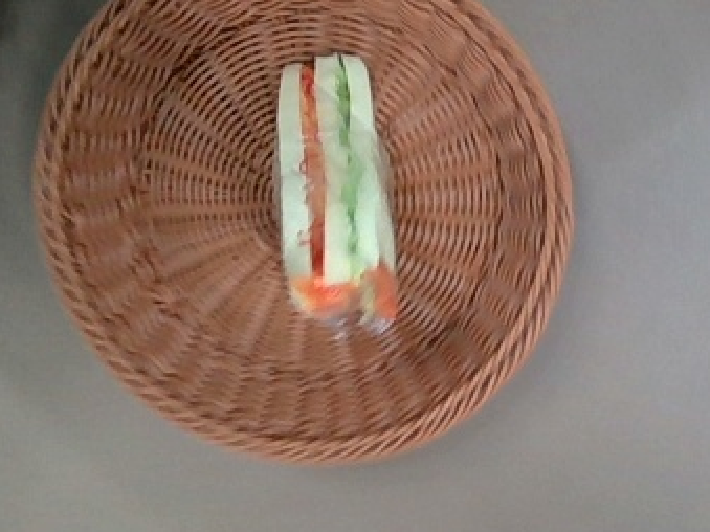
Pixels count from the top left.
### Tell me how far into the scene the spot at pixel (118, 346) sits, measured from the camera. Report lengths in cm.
approx. 48.2 cm

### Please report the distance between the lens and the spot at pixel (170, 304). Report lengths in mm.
approx. 506 mm

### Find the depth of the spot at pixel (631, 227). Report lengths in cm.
approx. 46.7 cm

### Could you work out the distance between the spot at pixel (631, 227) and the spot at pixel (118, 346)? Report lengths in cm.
approx. 30.5 cm

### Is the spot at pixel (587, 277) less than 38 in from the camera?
yes

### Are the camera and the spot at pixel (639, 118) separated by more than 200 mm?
yes

